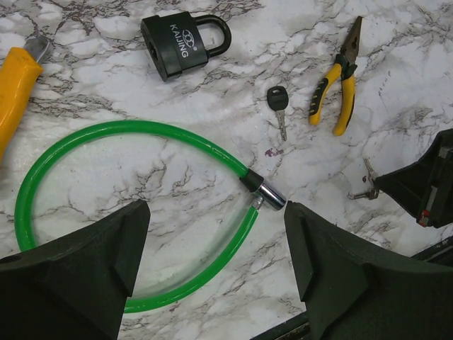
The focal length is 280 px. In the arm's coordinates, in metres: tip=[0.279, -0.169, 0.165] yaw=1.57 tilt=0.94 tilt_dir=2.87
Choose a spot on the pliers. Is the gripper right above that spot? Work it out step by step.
Pliers: at (342, 67)
Where the gripper would land: (171, 193)
Error right in the picture ≈ 0.209 m
Error up in the picture ≈ 0.155 m
Picture right, in the arm's axes = (cos(yaw), sin(yaw)) = (cos(1.57), sin(1.57)) = (0.001, 1.000)
Picture up, in the arm's axes = (-sin(yaw), cos(yaw)) = (-1.000, 0.001)
Move = error right × picture right + error up × picture up = 0.209 × (0.001, 1.000) + 0.155 × (-1.000, 0.001) = (-0.155, 0.209) m
Target = tip + move = (0.279, -0.169) + (-0.155, 0.209) = (0.124, 0.040) m
Length of the move = √((-0.155)² + 0.209²) = 0.260 m
Lined up (within 0.02 m)? 0.260 ≥ 0.02, so no
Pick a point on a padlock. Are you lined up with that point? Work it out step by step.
Padlock: at (185, 44)
Where the gripper would land: (171, 193)
Error right in the picture ≈ 0.008 m
Error up in the picture ≈ 0.144 m
Picture right, in the arm's axes = (cos(yaw), sin(yaw)) = (cos(1.57), sin(1.57)) = (0.001, 1.000)
Picture up, in the arm's axes = (-sin(yaw), cos(yaw)) = (-1.000, 0.001)
Move = error right × picture right + error up × picture up = 0.008 × (0.001, 1.000) + 0.144 × (-1.000, 0.001) = (-0.144, 0.008) m
Target = tip + move = (0.279, -0.169) + (-0.144, 0.008) = (0.135, -0.161) m
Length of the move = √((-0.144)² + 0.008²) = 0.144 m
Lined up (within 0.02 m)? 0.144 ≥ 0.02, so no
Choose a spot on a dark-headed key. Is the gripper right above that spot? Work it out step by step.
Dark-headed key: at (277, 100)
Where the gripper would land: (171, 193)
Error right in the picture ≈ 0.120 m
Error up in the picture ≈ 0.107 m
Picture right, in the arm's axes = (cos(yaw), sin(yaw)) = (cos(1.57), sin(1.57)) = (0.001, 1.000)
Picture up, in the arm's axes = (-sin(yaw), cos(yaw)) = (-1.000, 0.001)
Move = error right × picture right + error up × picture up = 0.120 × (0.001, 1.000) + 0.107 × (-1.000, 0.001) = (-0.107, 0.120) m
Target = tip + move = (0.279, -0.169) + (-0.107, 0.120) = (0.172, -0.049) m
Length of the move = √((-0.107)² + 0.120²) = 0.161 m
Lined up (within 0.02 m)? 0.161 ≥ 0.02, so no
